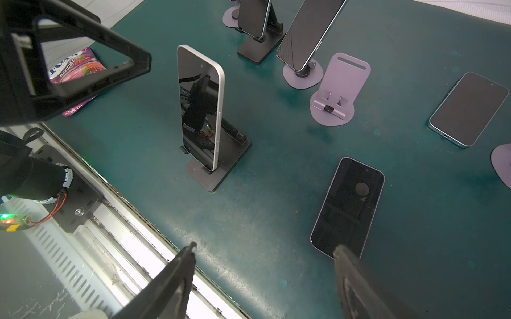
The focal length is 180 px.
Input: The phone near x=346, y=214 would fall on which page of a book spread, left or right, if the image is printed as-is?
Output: right
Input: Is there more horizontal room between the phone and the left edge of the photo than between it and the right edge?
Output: yes
